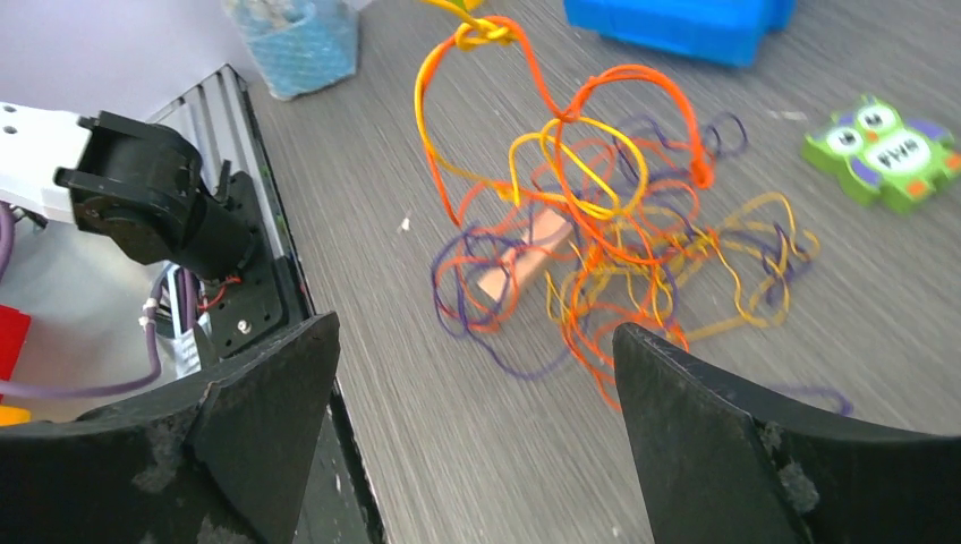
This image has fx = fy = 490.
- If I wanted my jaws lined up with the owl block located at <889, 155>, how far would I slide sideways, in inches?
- 9.4 inches to the right
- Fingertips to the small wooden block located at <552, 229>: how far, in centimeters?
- Roughly 20.7 centimeters
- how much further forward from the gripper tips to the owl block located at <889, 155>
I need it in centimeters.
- Roughly 15.1 centimeters
